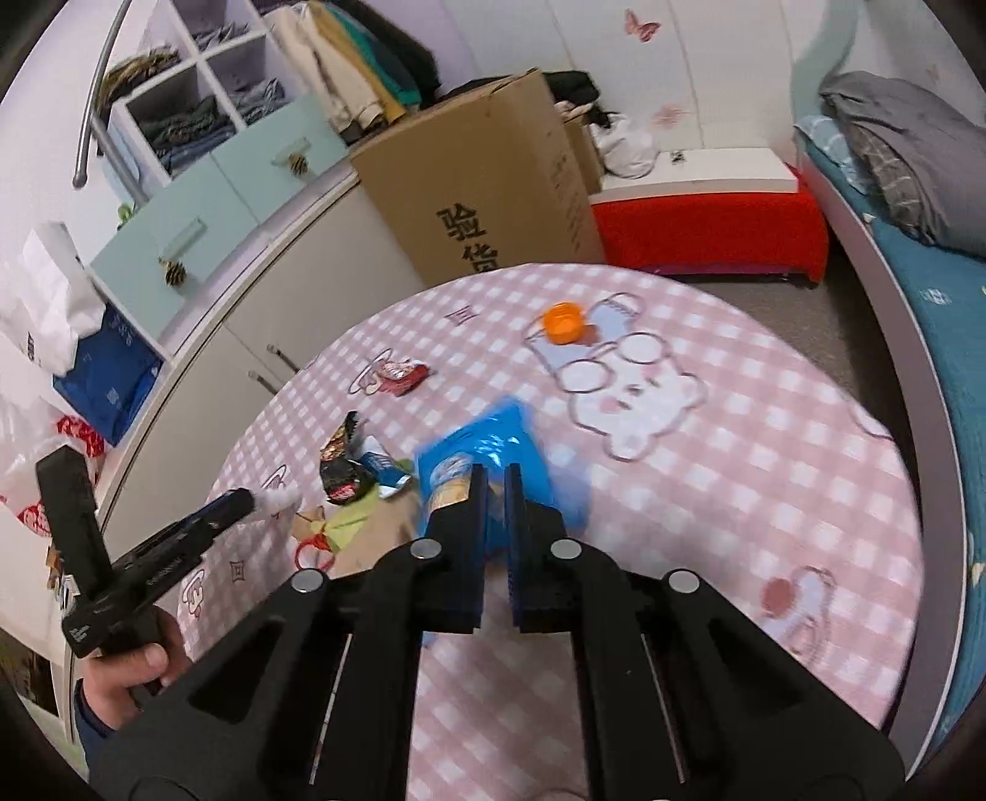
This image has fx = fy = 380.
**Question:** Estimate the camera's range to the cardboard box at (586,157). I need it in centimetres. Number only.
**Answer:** 98.5

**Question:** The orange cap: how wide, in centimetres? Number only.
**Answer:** 2.7

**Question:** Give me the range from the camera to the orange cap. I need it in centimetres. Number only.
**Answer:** 25.4

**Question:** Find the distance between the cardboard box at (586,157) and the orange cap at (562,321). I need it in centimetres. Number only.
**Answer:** 99.2

